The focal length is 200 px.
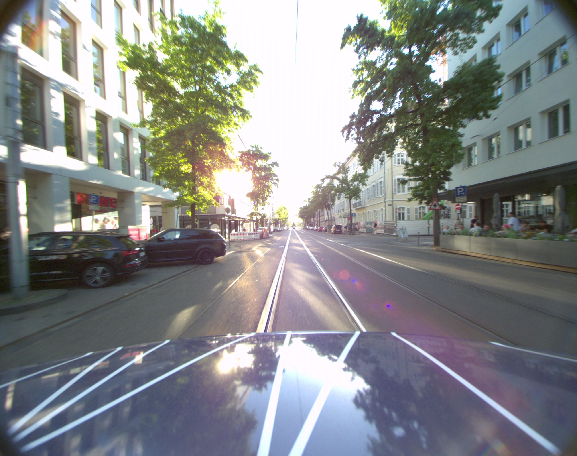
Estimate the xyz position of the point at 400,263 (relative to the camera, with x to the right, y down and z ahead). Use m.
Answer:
(4.75, 1.40, 8.70)

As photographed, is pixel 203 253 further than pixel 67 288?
Yes

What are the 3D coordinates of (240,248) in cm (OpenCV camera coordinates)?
(-433, 158, 1802)

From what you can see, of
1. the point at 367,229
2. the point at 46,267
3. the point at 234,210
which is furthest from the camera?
the point at 367,229

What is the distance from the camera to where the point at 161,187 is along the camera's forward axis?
1441 cm

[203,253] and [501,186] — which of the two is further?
[501,186]

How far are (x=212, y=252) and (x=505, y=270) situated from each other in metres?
11.6

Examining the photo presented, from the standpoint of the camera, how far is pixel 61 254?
565 centimetres

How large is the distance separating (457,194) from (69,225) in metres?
19.5

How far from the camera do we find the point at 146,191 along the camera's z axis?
42.0 ft

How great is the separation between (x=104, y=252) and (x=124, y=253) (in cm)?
48

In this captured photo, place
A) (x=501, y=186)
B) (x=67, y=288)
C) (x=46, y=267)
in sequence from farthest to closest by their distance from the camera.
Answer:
(x=501, y=186), (x=67, y=288), (x=46, y=267)

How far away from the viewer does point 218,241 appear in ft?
33.2

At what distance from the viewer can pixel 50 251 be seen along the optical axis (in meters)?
5.58

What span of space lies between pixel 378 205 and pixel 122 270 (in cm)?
3230

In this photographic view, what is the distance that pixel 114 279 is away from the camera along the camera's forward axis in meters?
6.21

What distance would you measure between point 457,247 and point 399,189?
2140 cm

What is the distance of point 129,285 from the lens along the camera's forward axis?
6.71m

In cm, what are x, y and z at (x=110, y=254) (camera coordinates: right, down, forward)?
(-535, 73, 607)

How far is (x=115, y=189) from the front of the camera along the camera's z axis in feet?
34.6

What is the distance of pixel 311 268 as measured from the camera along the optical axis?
8.08m

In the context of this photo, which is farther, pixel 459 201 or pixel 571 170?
pixel 459 201

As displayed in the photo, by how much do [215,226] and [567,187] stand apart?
31291 millimetres
